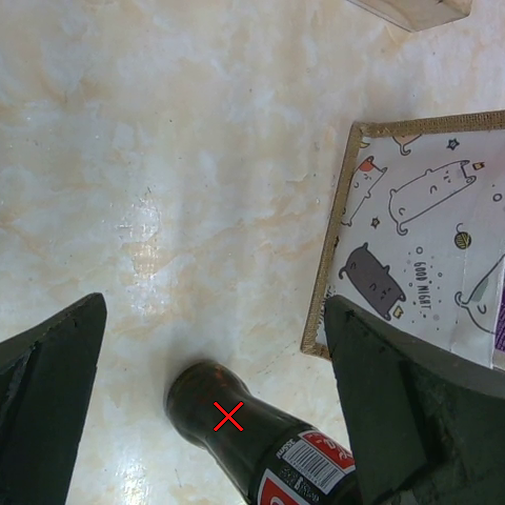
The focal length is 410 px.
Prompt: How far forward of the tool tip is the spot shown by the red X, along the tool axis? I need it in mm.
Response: roughly 8 mm

